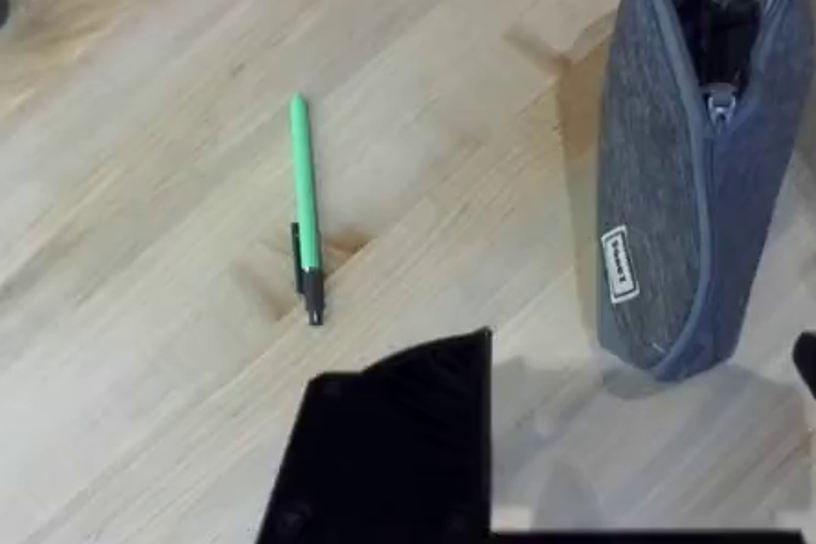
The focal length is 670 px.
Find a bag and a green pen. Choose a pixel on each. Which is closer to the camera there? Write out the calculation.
Bag: pixel (702, 199), depth ~ 29.6 cm
Green pen: pixel (302, 199), depth ~ 40.0 cm
Comparison: 29.6 < 40.0
Closer: bag
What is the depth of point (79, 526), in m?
0.380
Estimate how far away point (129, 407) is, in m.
0.391
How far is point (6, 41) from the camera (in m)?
0.444
